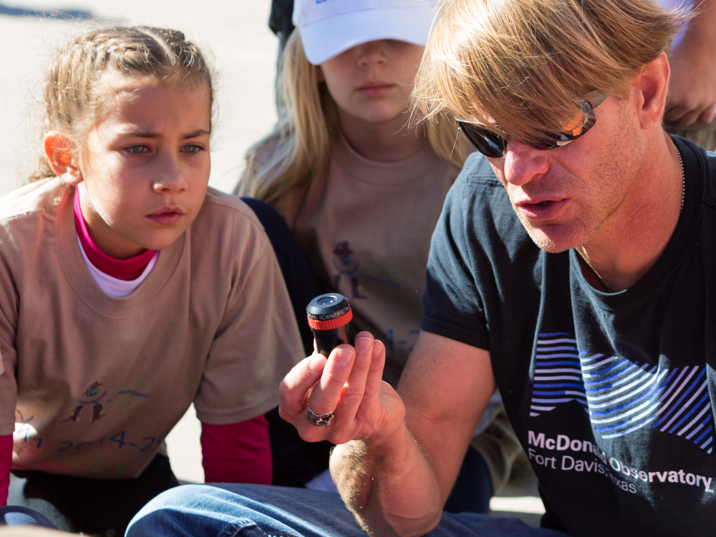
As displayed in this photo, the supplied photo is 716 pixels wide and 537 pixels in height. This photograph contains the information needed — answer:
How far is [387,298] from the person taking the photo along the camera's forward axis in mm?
2667

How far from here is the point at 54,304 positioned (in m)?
2.22

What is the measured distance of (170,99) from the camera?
2.21 meters

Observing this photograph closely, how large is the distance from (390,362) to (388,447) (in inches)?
31.6

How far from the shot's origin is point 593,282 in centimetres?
183

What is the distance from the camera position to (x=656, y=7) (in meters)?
1.68

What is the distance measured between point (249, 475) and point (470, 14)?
120 cm

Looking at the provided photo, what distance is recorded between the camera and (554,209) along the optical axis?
168 cm

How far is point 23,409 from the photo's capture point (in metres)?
2.32

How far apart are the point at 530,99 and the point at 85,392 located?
1.18m

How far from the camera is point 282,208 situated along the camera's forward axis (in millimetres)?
2761

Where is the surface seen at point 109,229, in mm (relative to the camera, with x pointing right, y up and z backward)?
(-530, 84, -2279)

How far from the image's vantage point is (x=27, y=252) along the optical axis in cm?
219

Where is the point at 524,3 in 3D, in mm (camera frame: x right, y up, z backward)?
(257, 409, -1622)

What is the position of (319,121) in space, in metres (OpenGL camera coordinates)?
(-0.10, 0.39, -2.77)

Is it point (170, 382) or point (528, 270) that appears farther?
point (170, 382)

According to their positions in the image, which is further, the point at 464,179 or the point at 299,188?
the point at 299,188

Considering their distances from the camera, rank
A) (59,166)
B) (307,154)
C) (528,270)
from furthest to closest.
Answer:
(307,154) → (59,166) → (528,270)

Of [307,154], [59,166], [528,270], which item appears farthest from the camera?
[307,154]

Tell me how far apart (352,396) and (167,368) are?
29.0 inches

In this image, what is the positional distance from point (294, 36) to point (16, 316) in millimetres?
1135

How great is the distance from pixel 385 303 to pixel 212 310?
0.53 meters

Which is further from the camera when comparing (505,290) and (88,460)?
(88,460)
